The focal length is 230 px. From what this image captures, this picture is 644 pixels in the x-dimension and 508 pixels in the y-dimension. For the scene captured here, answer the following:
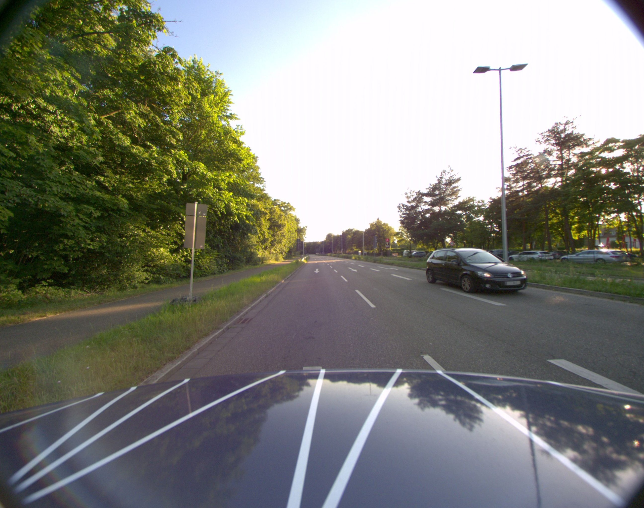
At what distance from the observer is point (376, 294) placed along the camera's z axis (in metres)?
8.90

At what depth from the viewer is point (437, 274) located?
9676mm

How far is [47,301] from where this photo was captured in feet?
22.4

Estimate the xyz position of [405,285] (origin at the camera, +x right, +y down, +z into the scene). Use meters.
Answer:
(3.90, 1.39, 10.77)

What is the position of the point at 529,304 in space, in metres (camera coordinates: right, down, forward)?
(5.97, 1.38, 6.56)

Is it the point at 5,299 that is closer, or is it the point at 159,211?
the point at 5,299

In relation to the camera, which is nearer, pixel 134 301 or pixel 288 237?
pixel 134 301

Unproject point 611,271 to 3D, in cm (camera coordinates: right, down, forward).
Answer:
(2135, 109, 1676)

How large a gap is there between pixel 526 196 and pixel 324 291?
45627 mm

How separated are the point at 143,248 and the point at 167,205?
252 centimetres

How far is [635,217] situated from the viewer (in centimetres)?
3026

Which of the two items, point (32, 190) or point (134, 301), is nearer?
point (32, 190)

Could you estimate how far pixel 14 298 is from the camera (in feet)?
21.4

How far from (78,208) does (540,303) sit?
14.9m

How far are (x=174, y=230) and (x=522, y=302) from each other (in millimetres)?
14243

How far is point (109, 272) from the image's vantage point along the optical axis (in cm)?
947

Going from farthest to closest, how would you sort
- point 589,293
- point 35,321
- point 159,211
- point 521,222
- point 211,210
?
point 521,222 → point 211,210 → point 159,211 → point 589,293 → point 35,321

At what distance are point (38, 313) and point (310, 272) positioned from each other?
1502 centimetres

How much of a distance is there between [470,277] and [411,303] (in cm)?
240

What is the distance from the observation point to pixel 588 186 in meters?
30.0

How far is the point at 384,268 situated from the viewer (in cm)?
2109

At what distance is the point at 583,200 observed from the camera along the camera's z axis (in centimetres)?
2840

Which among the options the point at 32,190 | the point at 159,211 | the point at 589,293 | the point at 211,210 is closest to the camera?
the point at 32,190
